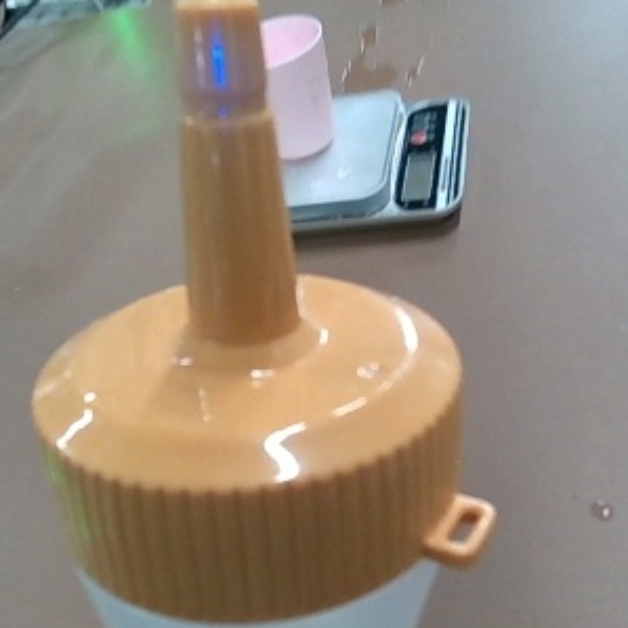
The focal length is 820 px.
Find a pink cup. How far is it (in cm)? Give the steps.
Position in the image: (295, 40)
Edges: (291, 15), (305, 157)
Size in the image = sqrt((305 - 291)^2 + (157 - 15)^2) = 143 px
Actual size: about 10.2 cm
Distance from the camera = focal length * actual size / size in the image = 820 * 10.2 / 143 = 58.5 cm
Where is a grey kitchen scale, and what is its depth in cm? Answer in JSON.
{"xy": [393, 162], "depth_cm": 62.3}
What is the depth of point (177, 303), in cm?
10.3
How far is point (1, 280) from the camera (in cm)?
68.7
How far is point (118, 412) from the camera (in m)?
0.09
